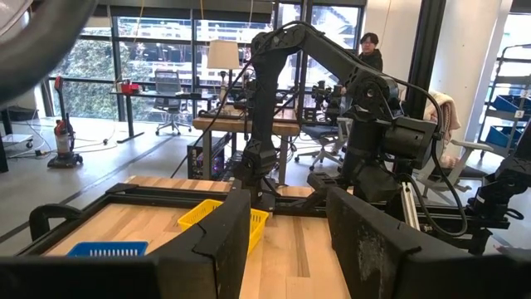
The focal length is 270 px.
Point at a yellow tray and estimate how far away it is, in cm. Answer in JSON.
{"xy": [257, 223], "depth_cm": 56.7}
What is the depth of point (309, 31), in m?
0.501
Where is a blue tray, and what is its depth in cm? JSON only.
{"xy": [105, 249], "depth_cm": 43.1}
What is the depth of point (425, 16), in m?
0.549
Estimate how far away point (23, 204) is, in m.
2.320
